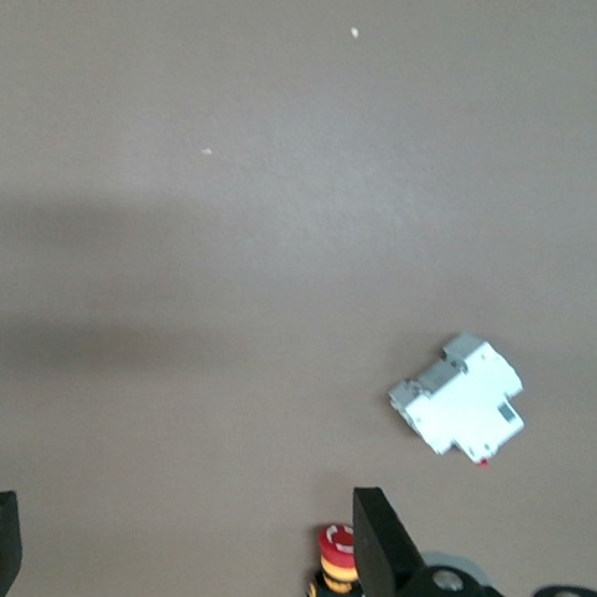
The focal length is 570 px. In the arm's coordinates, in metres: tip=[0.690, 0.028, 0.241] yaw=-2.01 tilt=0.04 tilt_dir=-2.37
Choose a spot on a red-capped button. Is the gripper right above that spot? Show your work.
Red-capped button: at (338, 571)
Where the gripper would land: (192, 332)
Offset right in the image ≈ 0.102 m
Offset up in the image ≈ -0.172 m
Image right, in the arm's axes = (cos(yaw), sin(yaw)) = (cos(-2.01), sin(-2.01)) = (-0.425, -0.905)
Image up, in the arm's axes = (-sin(yaw), cos(yaw)) = (0.905, -0.425)
Move = offset right · image right + offset up · image up = 0.102 · (-0.425, -0.905) + (-0.172) · (0.905, -0.425) = (-0.199, -0.019) m
Target = tip + move = (0.690, 0.028) + (-0.199, -0.019) = (0.491, 0.009) m
Length of the move = √((-0.199)² + (-0.019)²) = 0.200 m
Lined up (within 0.02 m)? 0.200 ≥ 0.02, so no
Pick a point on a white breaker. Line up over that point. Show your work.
White breaker: at (456, 395)
Where the gripper would land: (192, 332)
Offset right in the image ≈ 0.181 m
Offset up in the image ≈ -0.041 m
Image right, in the arm's axes = (cos(yaw), sin(yaw)) = (cos(-2.01), sin(-2.01)) = (-0.425, -0.905)
Image up, in the arm's axes = (-sin(yaw), cos(yaw)) = (0.905, -0.425)
Move = offset right · image right + offset up · image up = 0.181 · (-0.425, -0.905) + (-0.041) · (0.905, -0.425) = (-0.114, -0.146) m
Target = tip + move = (0.690, 0.028) + (-0.114, -0.146) = (0.576, -0.118) m
Length of the move = √((-0.114)² + (-0.146)²) = 0.185 m
Lined up before moving (within 0.02 m)? 0.185 ≥ 0.02, so no
